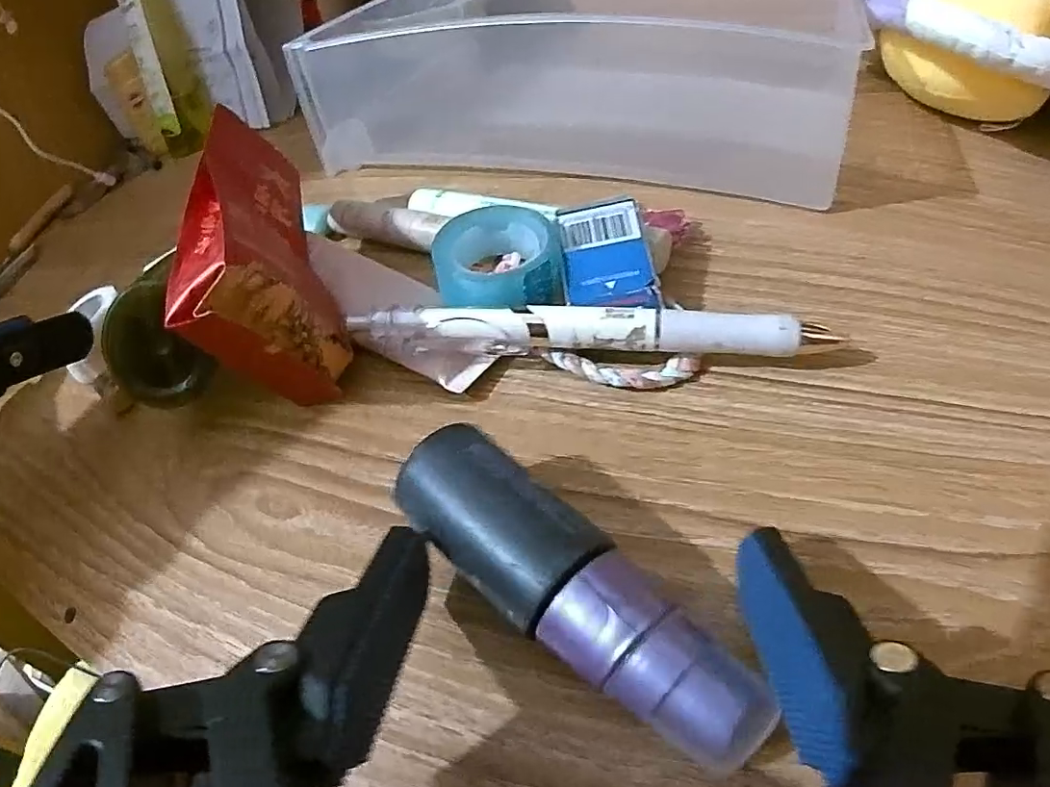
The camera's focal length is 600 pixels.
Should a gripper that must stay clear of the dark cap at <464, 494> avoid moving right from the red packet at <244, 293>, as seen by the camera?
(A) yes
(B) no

(A) yes

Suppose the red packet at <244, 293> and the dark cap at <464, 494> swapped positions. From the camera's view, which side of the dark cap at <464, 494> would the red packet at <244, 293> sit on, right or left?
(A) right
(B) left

(A) right

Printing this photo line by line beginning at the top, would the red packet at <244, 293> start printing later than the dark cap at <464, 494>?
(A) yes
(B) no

(B) no

